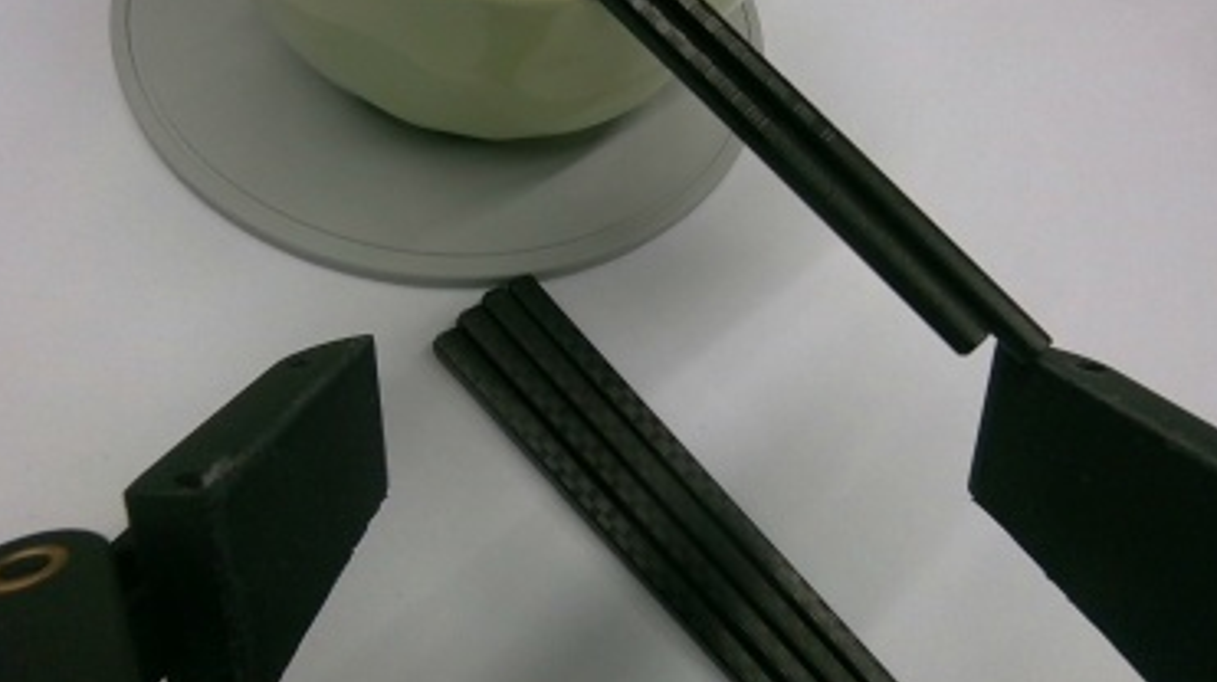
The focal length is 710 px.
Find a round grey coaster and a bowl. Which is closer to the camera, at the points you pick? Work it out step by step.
Round grey coaster: pixel (401, 201), depth ≈ 15.4 cm
Bowl: pixel (493, 57), depth ≈ 11.4 cm
Depths: 11.4 < 15.4
Answer: bowl
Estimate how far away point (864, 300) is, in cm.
17.0
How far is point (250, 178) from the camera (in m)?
0.151
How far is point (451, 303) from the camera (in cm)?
15.1
